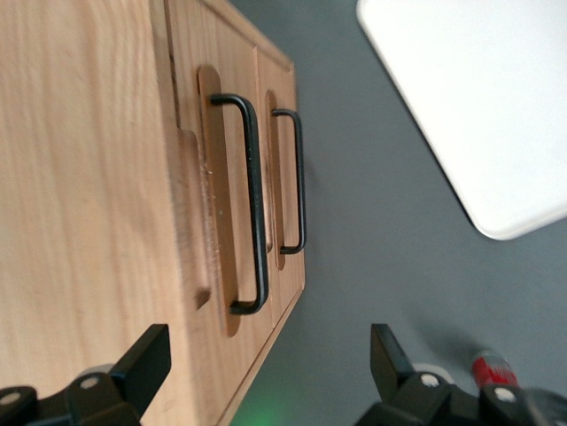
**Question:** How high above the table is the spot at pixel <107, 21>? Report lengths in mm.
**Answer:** 348

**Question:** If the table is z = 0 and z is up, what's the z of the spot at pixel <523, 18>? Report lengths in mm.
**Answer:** 0

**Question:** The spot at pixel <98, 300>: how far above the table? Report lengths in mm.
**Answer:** 351

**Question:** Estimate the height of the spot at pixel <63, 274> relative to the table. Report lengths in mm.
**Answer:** 348

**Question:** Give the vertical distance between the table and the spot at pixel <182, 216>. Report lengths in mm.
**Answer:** 343

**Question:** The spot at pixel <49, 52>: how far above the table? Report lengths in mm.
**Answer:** 345

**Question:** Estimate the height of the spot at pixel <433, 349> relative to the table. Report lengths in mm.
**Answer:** 0

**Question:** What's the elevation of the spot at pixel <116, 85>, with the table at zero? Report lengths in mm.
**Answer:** 348

